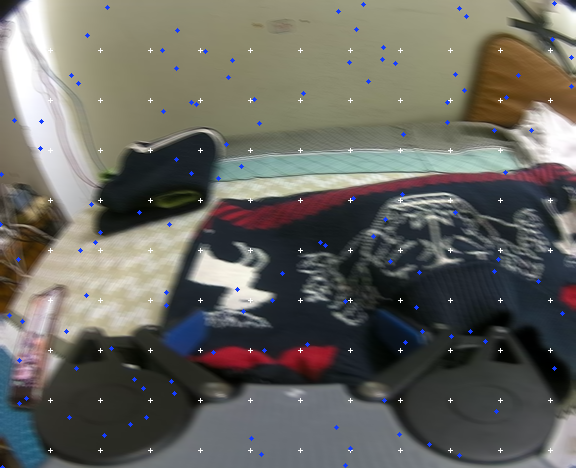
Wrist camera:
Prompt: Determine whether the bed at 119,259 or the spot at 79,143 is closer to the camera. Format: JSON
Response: {"estimate": "bed at 119,259"}

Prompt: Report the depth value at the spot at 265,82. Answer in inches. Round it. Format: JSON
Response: {"estimate_in": 15}

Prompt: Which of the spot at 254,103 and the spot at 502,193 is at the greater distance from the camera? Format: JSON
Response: {"estimate": "spot at 254,103"}

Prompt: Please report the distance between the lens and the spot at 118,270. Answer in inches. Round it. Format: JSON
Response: {"estimate_in": 10}

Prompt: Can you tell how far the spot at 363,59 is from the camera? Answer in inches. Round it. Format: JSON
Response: {"estimate_in": 14}

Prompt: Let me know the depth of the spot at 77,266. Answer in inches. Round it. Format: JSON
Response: {"estimate_in": 10}

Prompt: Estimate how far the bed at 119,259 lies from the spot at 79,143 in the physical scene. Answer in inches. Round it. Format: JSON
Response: {"estimate_in": 20}

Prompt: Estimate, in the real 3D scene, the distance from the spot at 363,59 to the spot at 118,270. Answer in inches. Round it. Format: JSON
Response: {"estimate_in": 18}

